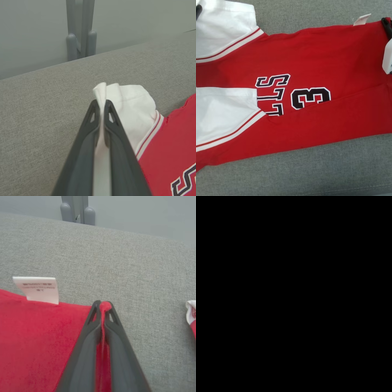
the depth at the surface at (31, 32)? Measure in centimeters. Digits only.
45.8
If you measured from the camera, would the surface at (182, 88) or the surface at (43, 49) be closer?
surface at (182, 88)
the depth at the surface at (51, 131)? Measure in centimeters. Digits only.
21.0
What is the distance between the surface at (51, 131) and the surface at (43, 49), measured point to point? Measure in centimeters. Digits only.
41.6
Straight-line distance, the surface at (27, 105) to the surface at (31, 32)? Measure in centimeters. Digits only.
33.7
